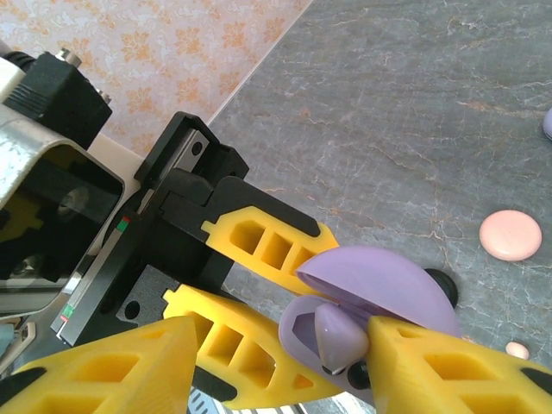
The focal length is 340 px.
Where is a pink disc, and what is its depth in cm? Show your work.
Pixel: (511, 235)
Edge pixels: (510, 210), (510, 260)
Apparent size = 260 − 210 = 50 px
Real size ≈ 4.8 cm
Distance = focal length × real size ÷ apparent size = 340 × 4.8 ÷ 50 = 32.6 cm
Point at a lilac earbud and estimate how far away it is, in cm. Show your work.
Pixel: (341, 341)
Edge pixels: (316, 307), (353, 362)
Apparent size = √((353 − 316)² + (362 − 307)²) = 66 px
Real size ≈ 1.7 cm
Distance = focal length × real size ÷ apparent size = 340 × 1.7 ÷ 66 = 8.8 cm
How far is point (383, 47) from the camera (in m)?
0.498
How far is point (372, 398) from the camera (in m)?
0.096
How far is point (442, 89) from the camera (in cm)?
42.3
